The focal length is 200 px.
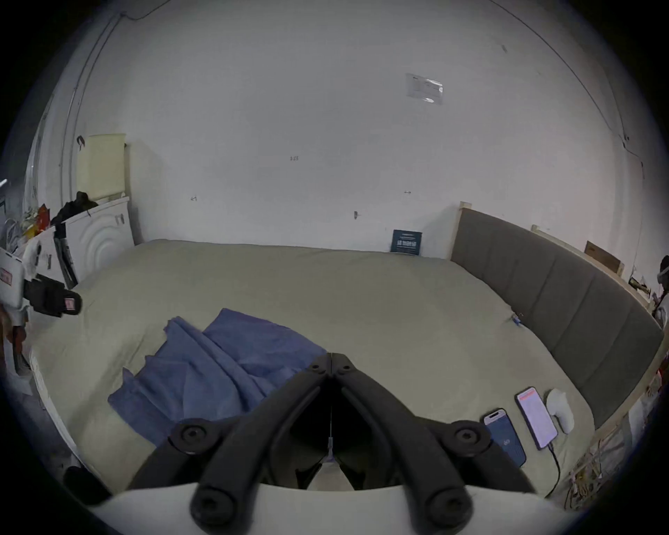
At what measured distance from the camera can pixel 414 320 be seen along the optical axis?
0.51m

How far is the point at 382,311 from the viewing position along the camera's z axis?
55.5 centimetres

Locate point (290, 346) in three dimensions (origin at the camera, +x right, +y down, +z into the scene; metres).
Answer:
(-0.093, 0.163, 0.386)

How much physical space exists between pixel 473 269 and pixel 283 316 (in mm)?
839

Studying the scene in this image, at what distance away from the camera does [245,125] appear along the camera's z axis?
804 millimetres

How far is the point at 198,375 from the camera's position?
0.28 meters

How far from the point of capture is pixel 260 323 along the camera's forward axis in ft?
1.49

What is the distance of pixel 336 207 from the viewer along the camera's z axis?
1.00 metres

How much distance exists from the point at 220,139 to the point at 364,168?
0.81m

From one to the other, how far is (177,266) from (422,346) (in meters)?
0.98

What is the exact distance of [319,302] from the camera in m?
0.58

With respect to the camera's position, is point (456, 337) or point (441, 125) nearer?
point (456, 337)

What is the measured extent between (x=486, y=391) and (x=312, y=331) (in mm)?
433

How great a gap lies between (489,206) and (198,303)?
1.56 m

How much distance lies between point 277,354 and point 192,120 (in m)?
1.32

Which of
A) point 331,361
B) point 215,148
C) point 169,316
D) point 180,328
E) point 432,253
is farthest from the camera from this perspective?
point 432,253

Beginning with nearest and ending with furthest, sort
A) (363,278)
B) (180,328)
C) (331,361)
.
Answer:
1. (331,361)
2. (180,328)
3. (363,278)

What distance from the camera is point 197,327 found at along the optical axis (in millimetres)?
422

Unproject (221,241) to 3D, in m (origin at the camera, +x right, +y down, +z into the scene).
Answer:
(-0.685, -0.159, 1.073)

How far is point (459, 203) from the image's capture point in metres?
0.98

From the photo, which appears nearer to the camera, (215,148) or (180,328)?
(180,328)

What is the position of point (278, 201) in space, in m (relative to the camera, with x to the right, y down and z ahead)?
(-0.299, -0.353, 0.986)

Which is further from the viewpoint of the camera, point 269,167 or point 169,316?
point 269,167
